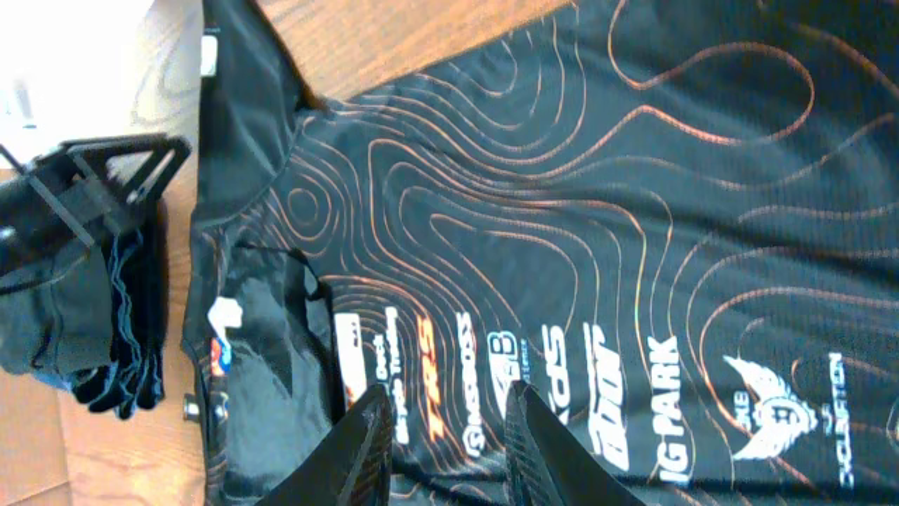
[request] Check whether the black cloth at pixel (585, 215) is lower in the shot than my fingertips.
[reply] no
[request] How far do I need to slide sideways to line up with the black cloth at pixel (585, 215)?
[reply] right: 2.7 inches
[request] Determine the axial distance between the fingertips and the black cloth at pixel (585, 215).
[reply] about 5.7 inches
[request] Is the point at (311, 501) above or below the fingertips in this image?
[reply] below
